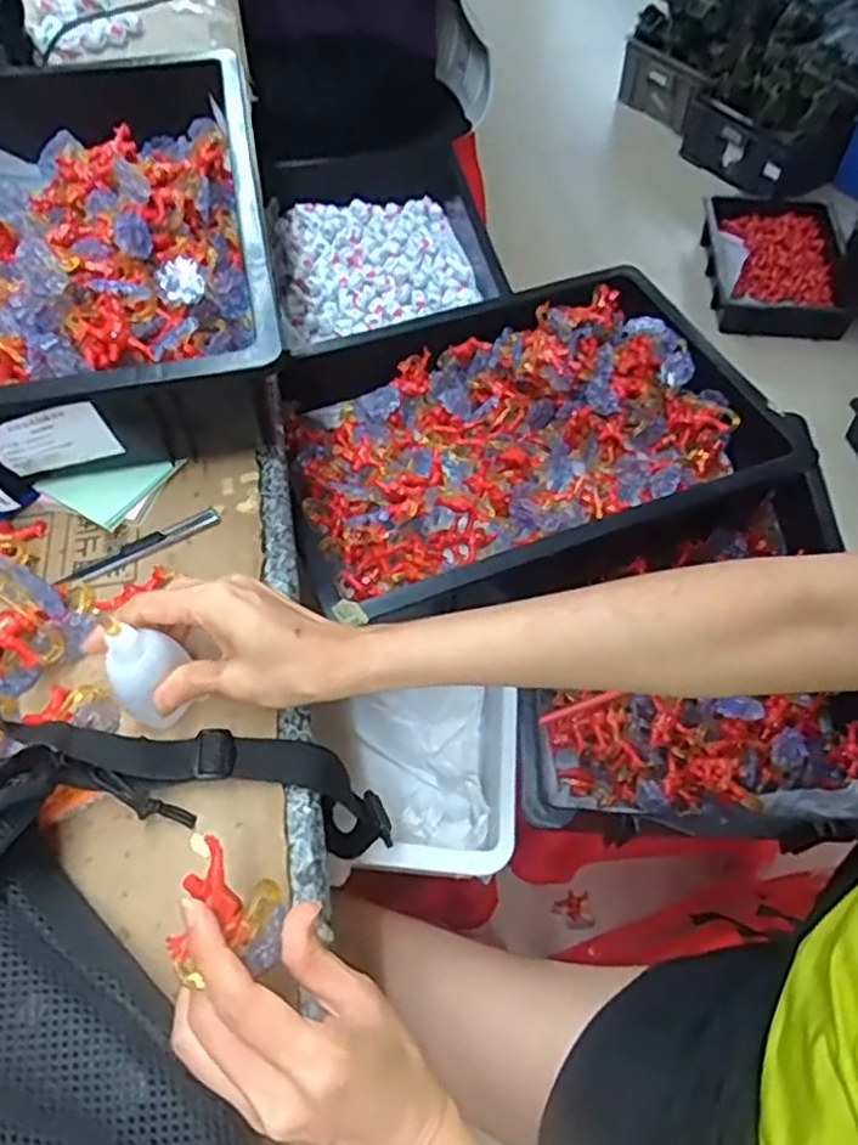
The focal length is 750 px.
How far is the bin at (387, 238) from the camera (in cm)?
106.6
